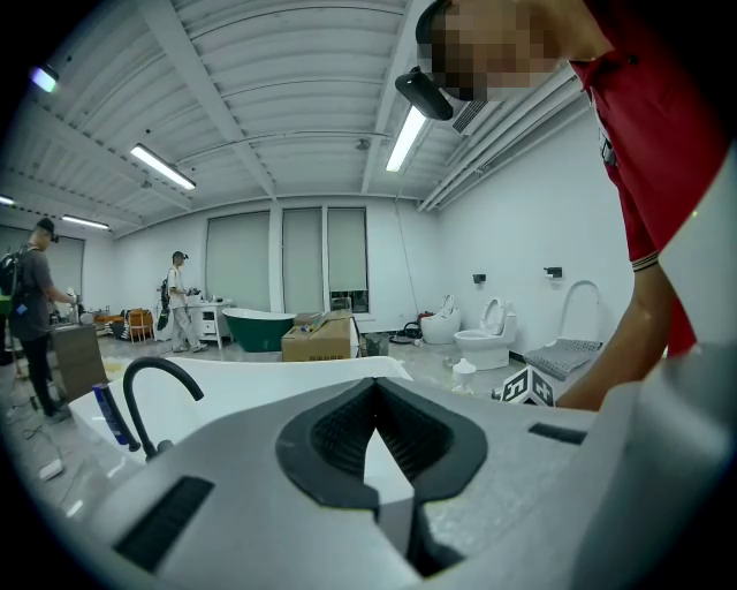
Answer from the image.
**Depth estimate for pixel <445, 372>, please.**
1.82 meters

**the bathtub seen at <266, 386> vs pixel <439, 332>, which is further away**
pixel <439, 332>

**Identify whichever of pixel <473, 145> and pixel <411, 270> lies farther from the camera.**
pixel <411, 270>

**Pixel <428, 311> closer than pixel <427, 176>? (yes/no)**
no

**What's the distance from my viewpoint to pixel <213, 264>?**
3.10 meters

**Estimate the distance that separates pixel <473, 145> and the bathtub seen at <266, 386>.**
3.24 meters

